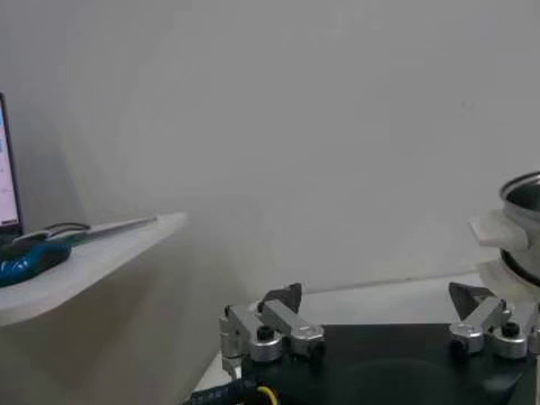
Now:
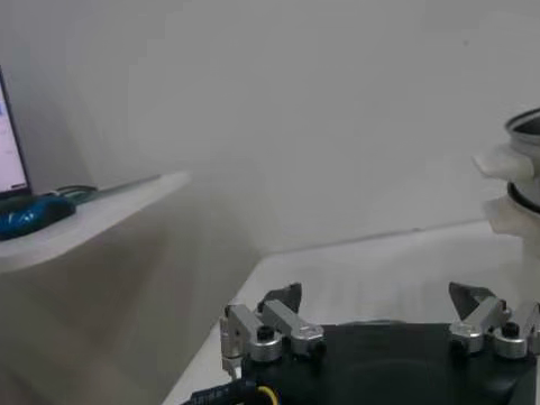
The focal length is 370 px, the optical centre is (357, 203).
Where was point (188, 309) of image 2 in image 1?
[172, 352]
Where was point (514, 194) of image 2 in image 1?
[508, 261]
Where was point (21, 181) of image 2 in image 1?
[13, 217]
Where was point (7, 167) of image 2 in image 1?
[1, 205]
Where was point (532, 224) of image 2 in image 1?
[526, 293]
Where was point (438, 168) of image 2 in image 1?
[432, 220]
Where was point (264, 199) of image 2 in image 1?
[258, 243]
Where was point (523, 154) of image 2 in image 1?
[517, 224]
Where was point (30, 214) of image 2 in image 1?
[24, 262]
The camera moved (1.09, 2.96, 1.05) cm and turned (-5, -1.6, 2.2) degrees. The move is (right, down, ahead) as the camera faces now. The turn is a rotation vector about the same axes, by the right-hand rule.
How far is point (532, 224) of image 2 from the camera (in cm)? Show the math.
Match in image 1: (526, 293)
Lens distortion: small
Without the rotation = (526, 293) rotated by (5, 1.6, -2.2) degrees = (538, 254)
Disparity in y = 254 - 224 = 30 px
Pixels from centre = 254 - 203 = 51 px
Depth = (focal length * move down - pixels from centre * move ahead) / disparity = (370 * 2.96 - 51 * 1.05) / 30 = (1095.2 - 53.55) / 30 = 1041.65 / 30 = 34.7 cm
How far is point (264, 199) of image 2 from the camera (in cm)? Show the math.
Match in image 1: (258, 243)
Lens distortion: small
Without the rotation = (258, 243) rotated by (5, 1.6, -2.2) degrees = (271, 214)
Disparity in y = 214 - 199 = 15 px
Pixels from centre = 214 - 203 = 11 px
Depth = (focal length * move down - pixels from centre * move ahead) / disparity = (370 * 2.96 - 11 * 1.05) / 15 = (1095.2 - 11.55) / 15 = 1083.65 / 15 = 72.2 cm
